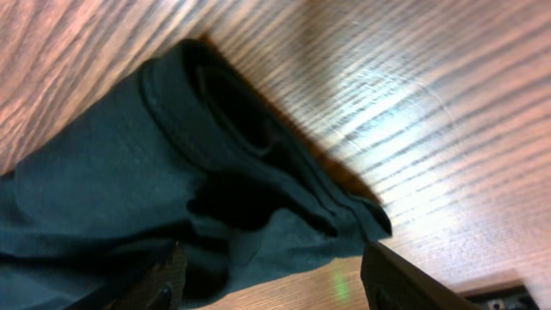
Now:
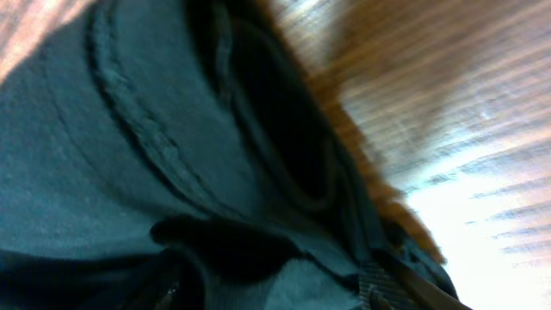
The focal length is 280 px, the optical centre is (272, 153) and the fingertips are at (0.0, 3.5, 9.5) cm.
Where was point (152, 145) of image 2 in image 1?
[174, 134]
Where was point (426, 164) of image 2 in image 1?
[338, 130]
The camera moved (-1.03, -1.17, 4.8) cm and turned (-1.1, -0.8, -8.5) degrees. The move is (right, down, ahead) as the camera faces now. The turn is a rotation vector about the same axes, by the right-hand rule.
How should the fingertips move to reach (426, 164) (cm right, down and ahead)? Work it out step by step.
Same point in image 1: (338, 130)
Lens distortion: small
Without the rotation = (338, 130) rotated by (1.1, 0.8, 8.5) degrees = (345, 135)
Disparity in x = 345 - 426 = -81 px
Pixels from centre = 345 - 272 = 73 px
Depth = (focal length × move right - pixels from centre × move ahead) / disparity = (280 × (-1.03) - 73 × 4.8) / (-81) = (-288.4 - 350.4) / (-81) = -638.8 / (-81) = 7.9 cm
Right of the camera = (x - centre x) × depth / focal length = (426 - 272) × 7.9 / 280 = 4.3 cm
Down from the camera = (y - centre y) × depth / focal length = (164 - 153) × 7.9 / 280 = 0.3 cm
From the fingertips = (right, down, depth) - fingertips = (4.3, 0.3, 7.9) - (0.0, 3.5, 9.5) = (4.3, -3.2, -1.6) cm
Would closing now pinch that exact spot? no
